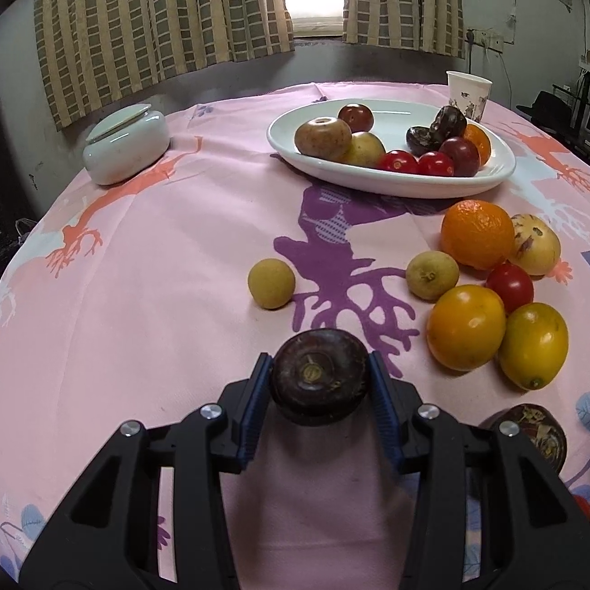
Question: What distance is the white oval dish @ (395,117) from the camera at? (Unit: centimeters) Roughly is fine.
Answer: 31 centimeters

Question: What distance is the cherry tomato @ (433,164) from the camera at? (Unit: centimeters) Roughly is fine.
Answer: 19 centimeters

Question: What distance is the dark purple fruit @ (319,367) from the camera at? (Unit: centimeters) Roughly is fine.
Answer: 11 centimeters

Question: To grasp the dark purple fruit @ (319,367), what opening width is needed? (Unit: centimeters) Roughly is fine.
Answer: 4 centimeters

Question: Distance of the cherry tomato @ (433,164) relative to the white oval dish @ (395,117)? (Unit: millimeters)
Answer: 186 millimeters

